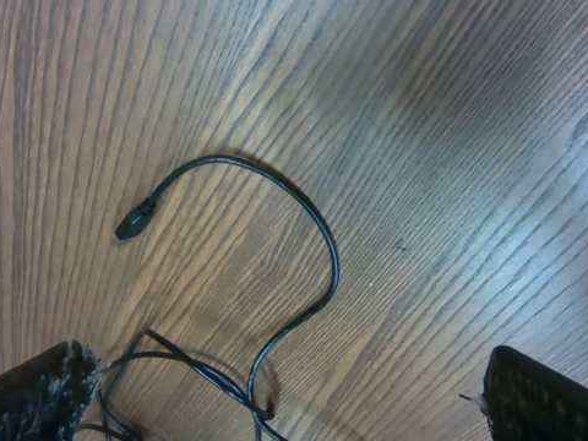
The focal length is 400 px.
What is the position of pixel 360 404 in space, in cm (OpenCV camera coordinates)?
(5.4, 14.9, 32.1)

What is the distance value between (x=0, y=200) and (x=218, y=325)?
7.38 inches

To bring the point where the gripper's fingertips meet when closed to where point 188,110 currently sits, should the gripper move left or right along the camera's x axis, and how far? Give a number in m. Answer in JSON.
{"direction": "left", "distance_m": 0.063}

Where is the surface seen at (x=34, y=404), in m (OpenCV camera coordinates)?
(-0.047, 0.034, 0.072)

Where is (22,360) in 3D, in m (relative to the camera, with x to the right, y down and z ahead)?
(-0.261, 0.135, 0.379)

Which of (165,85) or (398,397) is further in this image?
(398,397)

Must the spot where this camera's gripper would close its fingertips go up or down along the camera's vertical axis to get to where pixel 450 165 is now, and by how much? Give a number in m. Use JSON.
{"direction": "up", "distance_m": 0.065}

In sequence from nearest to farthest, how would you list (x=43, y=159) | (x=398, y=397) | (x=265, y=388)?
(x=43, y=159)
(x=398, y=397)
(x=265, y=388)

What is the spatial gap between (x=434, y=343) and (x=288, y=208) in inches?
5.58

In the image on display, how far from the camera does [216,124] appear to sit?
236 millimetres

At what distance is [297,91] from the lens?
21.8cm

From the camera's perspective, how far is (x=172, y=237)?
0.279 meters

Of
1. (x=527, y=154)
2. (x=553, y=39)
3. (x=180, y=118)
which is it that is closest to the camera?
(x=553, y=39)

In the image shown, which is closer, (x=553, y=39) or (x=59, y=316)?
(x=553, y=39)

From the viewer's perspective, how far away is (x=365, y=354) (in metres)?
0.296

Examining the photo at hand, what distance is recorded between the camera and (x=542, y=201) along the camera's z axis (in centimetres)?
22.1

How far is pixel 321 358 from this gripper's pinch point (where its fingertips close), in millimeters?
223

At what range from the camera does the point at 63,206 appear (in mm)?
285

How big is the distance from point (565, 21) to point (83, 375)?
0.767 feet

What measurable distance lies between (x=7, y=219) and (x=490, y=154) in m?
0.338

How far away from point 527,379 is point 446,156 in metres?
0.160

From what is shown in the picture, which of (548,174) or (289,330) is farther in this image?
(289,330)

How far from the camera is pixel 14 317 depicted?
352 millimetres

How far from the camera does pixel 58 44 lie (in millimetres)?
231

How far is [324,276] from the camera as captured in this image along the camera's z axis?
10.64 inches

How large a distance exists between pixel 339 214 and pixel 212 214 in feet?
0.277

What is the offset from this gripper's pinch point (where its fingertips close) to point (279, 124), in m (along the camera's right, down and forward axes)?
(-0.008, -0.090, 0.134)
